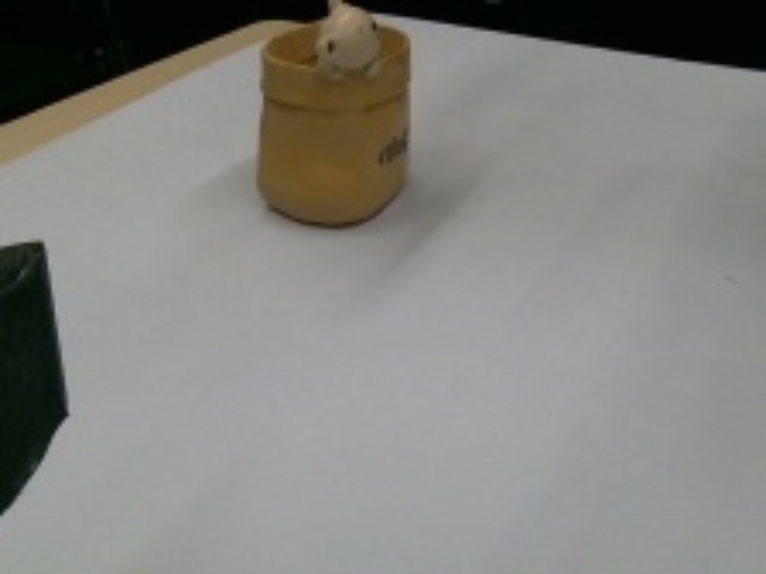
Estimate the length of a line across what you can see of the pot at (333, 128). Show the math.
Actual size: about 7.0 cm
Edge pixels: (261, 124), (408, 124)
Size in pixels = 408 - 261 = 147 px
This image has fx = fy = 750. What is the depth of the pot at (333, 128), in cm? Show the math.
Distance = focal length * actual size / size in pixels = 750 * 7.0 / 147 = 35.7 cm
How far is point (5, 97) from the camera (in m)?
1.18
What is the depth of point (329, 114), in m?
0.33
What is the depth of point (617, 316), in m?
0.30
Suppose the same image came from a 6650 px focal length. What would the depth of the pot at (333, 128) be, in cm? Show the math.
Distance = focal length * actual size / size in pixels = 6650 * 7.0 / 147 = 316.7 cm
